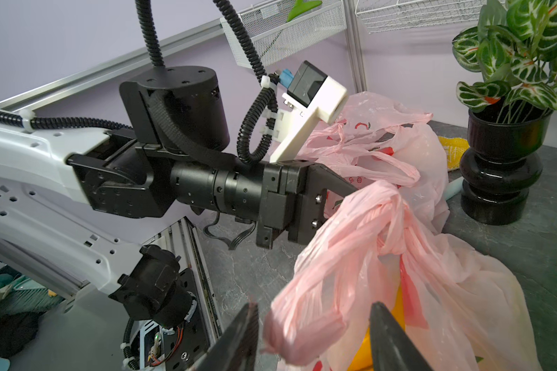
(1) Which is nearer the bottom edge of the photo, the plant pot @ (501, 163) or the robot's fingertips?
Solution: the robot's fingertips
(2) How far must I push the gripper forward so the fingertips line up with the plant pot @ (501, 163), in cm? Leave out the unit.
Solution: 25.8
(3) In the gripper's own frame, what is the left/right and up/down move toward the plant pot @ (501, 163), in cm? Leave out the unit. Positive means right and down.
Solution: +27.5, +3.9
